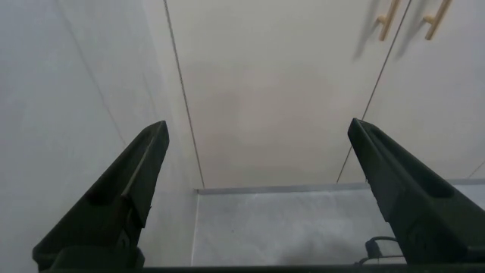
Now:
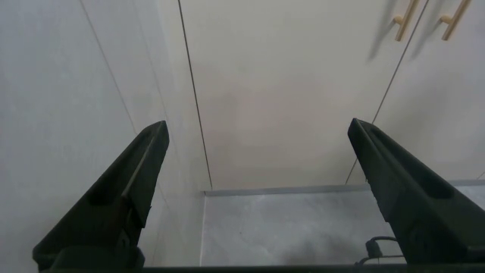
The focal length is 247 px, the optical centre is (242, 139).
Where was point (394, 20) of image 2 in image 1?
[378, 19]
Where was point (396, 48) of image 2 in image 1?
[381, 47]
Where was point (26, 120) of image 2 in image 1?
out of view
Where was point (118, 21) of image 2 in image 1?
[100, 21]
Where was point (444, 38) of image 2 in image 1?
[427, 37]
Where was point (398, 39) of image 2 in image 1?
[382, 39]
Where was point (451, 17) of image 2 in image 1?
[433, 17]
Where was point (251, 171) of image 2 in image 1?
[243, 169]
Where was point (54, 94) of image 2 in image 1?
[29, 89]
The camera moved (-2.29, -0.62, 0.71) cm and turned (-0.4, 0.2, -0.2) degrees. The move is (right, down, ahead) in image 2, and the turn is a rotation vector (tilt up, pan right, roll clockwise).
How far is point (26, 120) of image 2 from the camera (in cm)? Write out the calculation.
In image 1: out of view, so can't triangulate
Depth ≈ 13.3 cm
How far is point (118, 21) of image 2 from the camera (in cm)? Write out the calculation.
In image 1: (100, 21)
Lens distortion: small
Corrected for the turn = (100, 21) rotated by (0.4, -0.2, 0.2) degrees = (99, 18)
Parallax in x = 99 − 118 = -19 px
Pixels from centre = 99 − 242 = -143 px
Depth = (focal length × move right − pixels from centre × move ahead) ÷ parallax = (247 × (-2.29) − (-143) × 0.71) ÷ (-19) = (-565.63 − (-101.53)) ÷ (-19) = -464.1 ÷ (-19) = 24.4 cm
